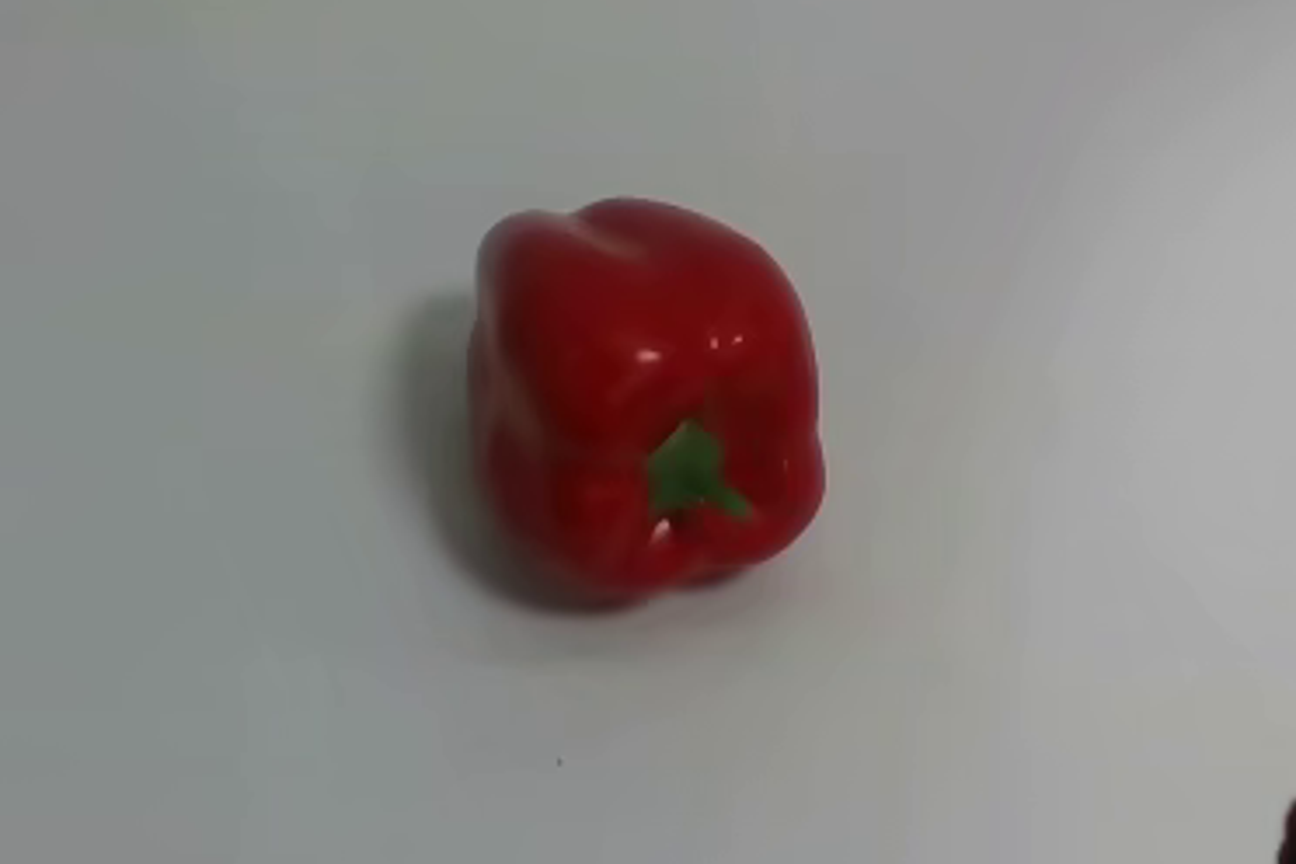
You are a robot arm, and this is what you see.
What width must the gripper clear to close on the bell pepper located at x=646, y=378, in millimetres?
Maybe 73 mm.
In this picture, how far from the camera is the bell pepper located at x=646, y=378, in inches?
16.5 in, roughly.
